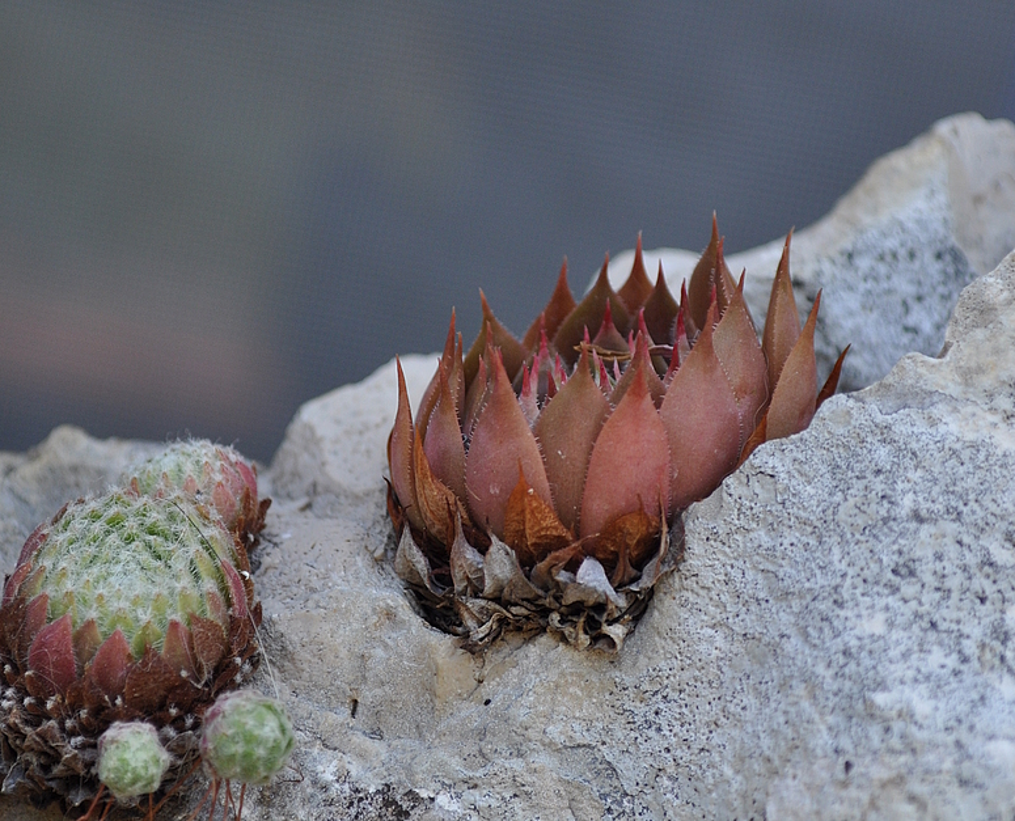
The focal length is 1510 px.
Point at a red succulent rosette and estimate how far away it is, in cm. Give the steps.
Location: (588, 448)
Edges: (411, 585), (789, 291)
Span in pixels = √((789 − 411)² + (585 − 291)²) = 479 px
Actual span ≈ 5.8 cm
Distance = focal length × actual span ÷ span in pixels = 1510 × 5.8 ÷ 479 = 18.3 cm
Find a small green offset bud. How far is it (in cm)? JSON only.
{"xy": [246, 737], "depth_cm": 16.0}
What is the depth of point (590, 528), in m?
0.180
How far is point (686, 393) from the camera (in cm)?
18.0
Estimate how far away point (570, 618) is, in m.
0.184
